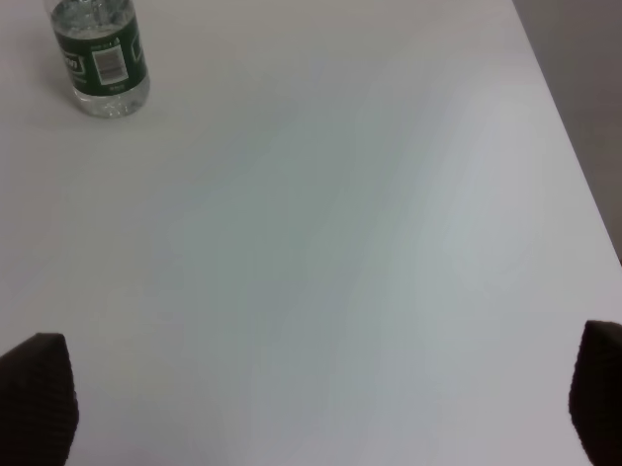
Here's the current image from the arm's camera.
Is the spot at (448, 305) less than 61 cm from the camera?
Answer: yep
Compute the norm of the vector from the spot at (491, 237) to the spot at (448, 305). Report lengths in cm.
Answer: The distance of the spot at (491, 237) from the spot at (448, 305) is about 6.9 cm.
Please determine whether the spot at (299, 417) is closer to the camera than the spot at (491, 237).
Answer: yep
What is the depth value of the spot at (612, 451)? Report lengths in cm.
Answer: The z-distance from the camera to the spot at (612, 451) is 10.9 cm.
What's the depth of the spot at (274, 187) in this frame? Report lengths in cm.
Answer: As far as I can tell, the spot at (274, 187) is 44.1 cm from the camera.
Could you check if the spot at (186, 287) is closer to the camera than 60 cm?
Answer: yep
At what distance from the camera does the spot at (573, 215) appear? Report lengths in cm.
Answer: The distance between the camera and the spot at (573, 215) comes out to 44.1 cm.
